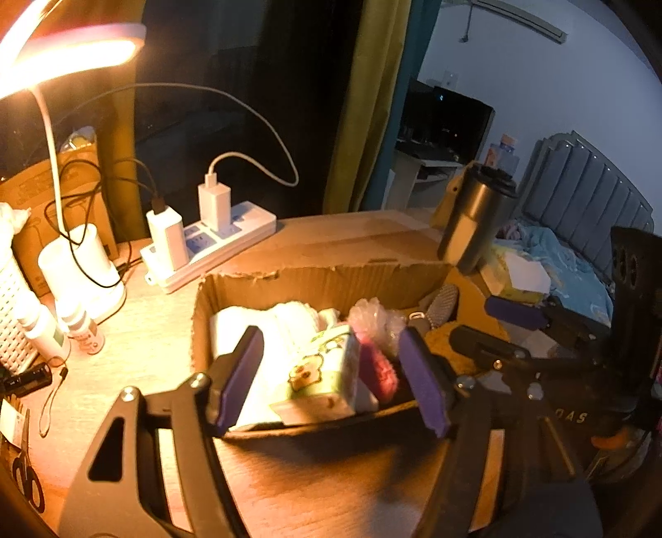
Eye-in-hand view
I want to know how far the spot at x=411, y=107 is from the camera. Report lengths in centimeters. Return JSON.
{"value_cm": 122.0}
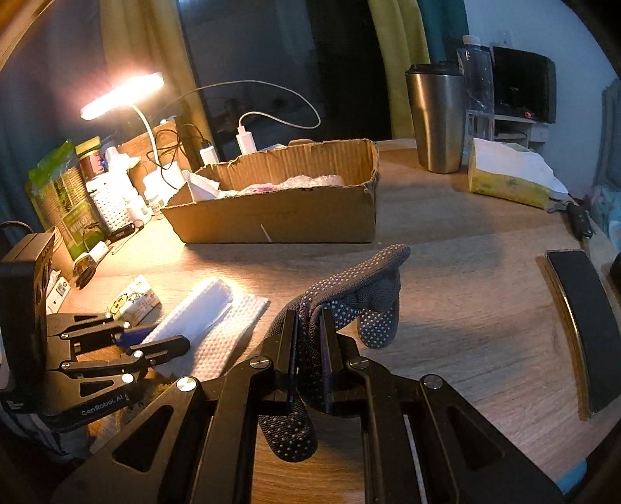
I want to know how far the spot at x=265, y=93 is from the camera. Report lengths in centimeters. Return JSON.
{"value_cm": 58.2}
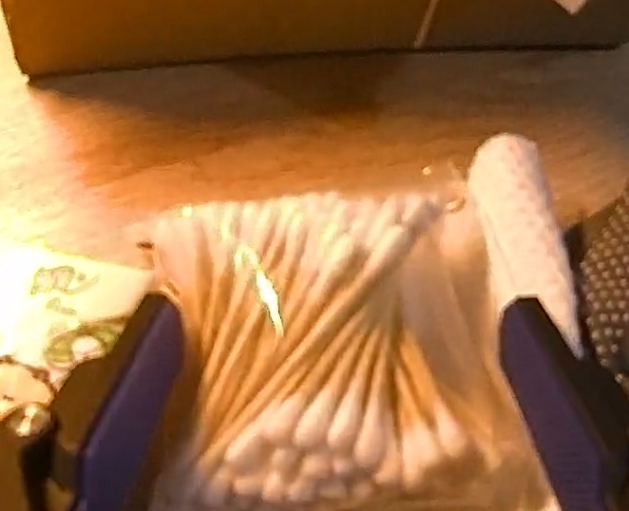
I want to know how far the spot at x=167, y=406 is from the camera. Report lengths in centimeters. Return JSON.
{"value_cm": 10.6}
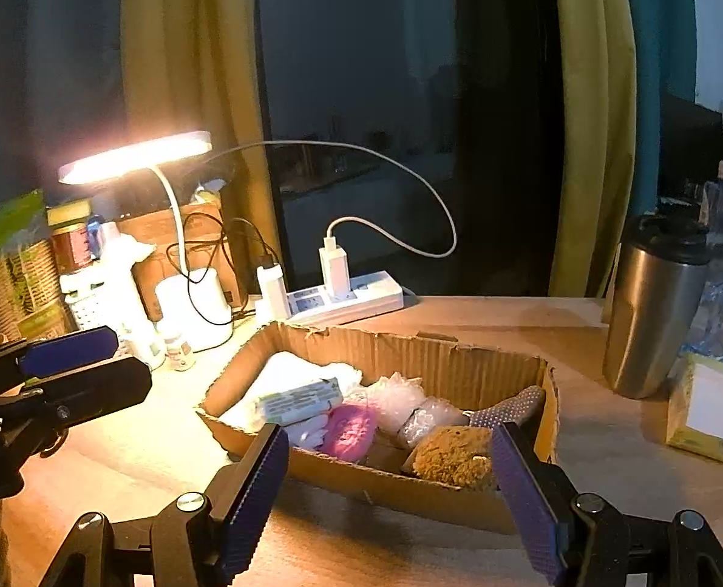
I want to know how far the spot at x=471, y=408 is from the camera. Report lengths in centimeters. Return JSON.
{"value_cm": 30.3}
